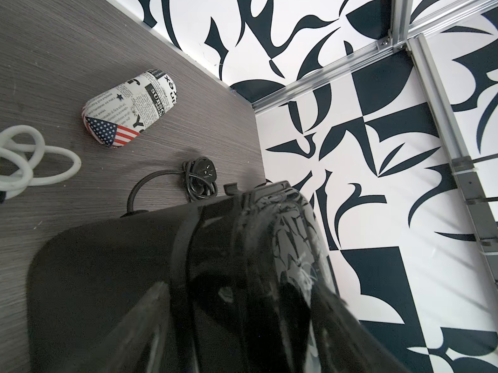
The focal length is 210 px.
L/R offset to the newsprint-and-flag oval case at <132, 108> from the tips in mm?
133mm to the left
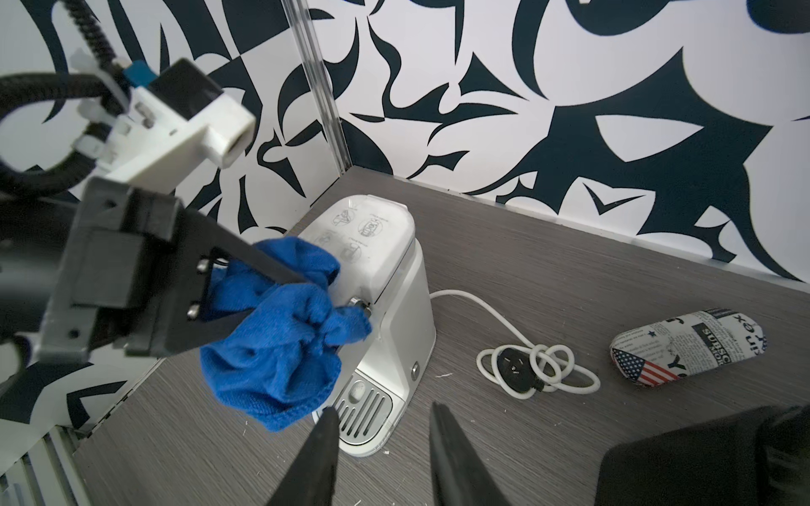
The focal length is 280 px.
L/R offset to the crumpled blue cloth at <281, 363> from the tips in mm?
60mm to the left
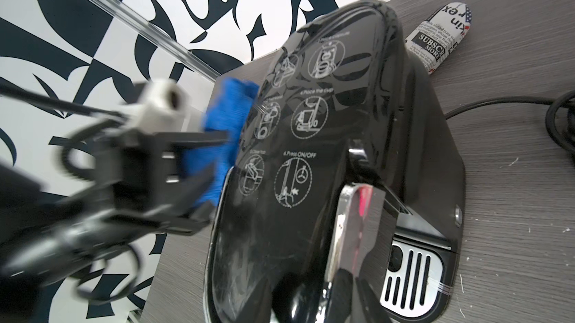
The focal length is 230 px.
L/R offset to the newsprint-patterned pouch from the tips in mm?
156mm to the right
